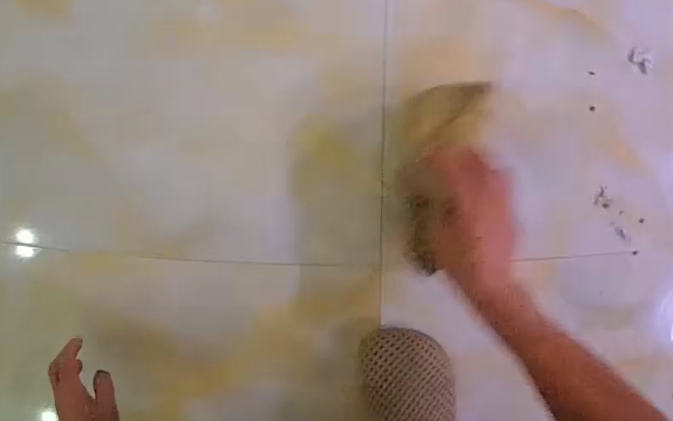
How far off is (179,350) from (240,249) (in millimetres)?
149

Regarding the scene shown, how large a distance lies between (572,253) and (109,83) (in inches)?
23.44

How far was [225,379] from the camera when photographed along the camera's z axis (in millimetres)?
578

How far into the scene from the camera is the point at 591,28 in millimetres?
571

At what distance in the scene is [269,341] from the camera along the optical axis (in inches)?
22.73

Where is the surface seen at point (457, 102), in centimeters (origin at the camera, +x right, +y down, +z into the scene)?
(11.7, -10.4, 48.8)

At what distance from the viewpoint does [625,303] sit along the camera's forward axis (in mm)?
609

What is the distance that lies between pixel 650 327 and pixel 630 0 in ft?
1.473

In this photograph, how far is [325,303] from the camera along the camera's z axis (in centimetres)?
57.4

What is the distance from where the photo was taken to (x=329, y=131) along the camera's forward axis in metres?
0.559

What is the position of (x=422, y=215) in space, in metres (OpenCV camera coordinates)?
(0.077, 0.005, 0.466)

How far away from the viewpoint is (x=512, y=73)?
1.893 ft

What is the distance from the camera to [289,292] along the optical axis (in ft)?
1.897

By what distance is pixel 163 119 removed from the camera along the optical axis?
570mm

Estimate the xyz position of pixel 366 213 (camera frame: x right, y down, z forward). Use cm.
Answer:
(3.3, 0.3, 56.8)
